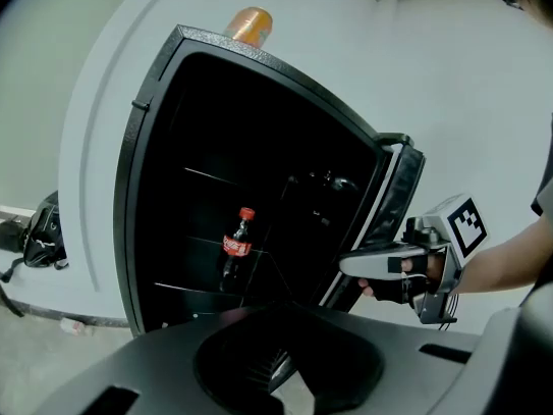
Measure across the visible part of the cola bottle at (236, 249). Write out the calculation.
Physical span ≈ 5.7 cm
Opposite edges: (222, 246), (249, 252)
Span in pixels = √((249 - 222)² + (252 - 246)²) = 28 px
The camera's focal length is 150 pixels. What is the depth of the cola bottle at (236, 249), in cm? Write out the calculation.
Distance from the camera = focal length × physical span / span in pixels = 150 × 5.7 / 28 = 30.5 cm
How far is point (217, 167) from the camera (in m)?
0.417
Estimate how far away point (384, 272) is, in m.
0.139
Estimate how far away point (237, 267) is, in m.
0.332
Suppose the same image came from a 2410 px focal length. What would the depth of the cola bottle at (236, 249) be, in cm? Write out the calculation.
Distance from the camera = focal length × physical span / span in pixels = 2410 × 5.7 / 28 = 490.6 cm
